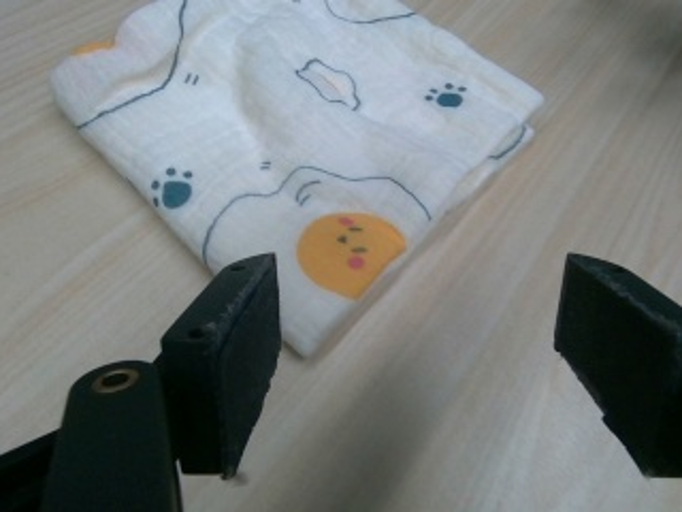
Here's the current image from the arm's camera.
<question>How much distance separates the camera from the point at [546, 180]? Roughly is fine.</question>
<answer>~19 centimetres</answer>
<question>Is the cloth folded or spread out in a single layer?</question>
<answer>The cloth is folded.</answer>
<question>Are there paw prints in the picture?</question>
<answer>Yes, there are dark teal paw prints on the white fabric.</answer>
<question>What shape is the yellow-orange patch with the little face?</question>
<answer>It is roughly round, like an egg yolk.</answer>
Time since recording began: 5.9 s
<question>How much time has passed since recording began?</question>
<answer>5.9 seconds</answer>
